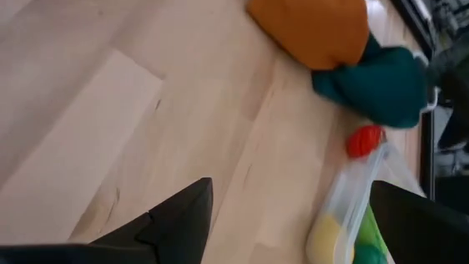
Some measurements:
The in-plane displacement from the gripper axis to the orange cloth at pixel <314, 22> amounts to 4 centimetres right and 8 centimetres up.
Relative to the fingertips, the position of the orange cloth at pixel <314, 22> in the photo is higher.
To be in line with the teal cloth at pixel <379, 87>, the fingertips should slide 14 centimetres right.
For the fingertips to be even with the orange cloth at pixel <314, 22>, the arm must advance 23 centimetres.
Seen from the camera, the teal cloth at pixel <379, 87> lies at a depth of 36 centimetres.
